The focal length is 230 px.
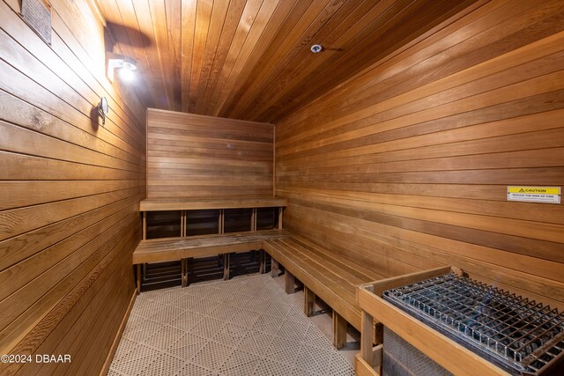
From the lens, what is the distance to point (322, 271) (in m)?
2.30

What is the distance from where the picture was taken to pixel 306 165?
340 cm

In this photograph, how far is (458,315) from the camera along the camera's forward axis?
1048mm

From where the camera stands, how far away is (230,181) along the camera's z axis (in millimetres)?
4258

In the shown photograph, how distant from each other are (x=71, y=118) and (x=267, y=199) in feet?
9.38

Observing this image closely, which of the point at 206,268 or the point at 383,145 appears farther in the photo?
the point at 206,268

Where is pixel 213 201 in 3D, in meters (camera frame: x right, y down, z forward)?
(-1.04, 0.20, 3.51)

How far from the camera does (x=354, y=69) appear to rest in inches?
91.3

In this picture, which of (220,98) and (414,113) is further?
(220,98)

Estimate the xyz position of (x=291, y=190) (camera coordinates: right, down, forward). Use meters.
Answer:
(0.15, 0.04, 3.85)

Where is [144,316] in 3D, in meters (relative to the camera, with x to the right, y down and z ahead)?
(-1.50, 1.41, 2.53)

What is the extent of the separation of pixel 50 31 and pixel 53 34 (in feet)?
0.10

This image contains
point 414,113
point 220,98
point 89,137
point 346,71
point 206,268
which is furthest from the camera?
point 206,268

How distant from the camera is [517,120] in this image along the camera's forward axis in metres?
1.28

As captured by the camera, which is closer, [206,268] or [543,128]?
[543,128]

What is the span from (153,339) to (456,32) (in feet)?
11.4

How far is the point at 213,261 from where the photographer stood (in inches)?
162

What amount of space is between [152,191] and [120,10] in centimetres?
272

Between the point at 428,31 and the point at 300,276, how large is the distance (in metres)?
2.38

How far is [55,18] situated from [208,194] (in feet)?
10.4

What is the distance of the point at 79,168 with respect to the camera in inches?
52.9

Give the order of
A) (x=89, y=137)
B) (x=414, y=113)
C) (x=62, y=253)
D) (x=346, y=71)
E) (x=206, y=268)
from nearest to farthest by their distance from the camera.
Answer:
(x=62, y=253) < (x=89, y=137) < (x=414, y=113) < (x=346, y=71) < (x=206, y=268)

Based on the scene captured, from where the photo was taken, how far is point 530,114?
1.23 metres
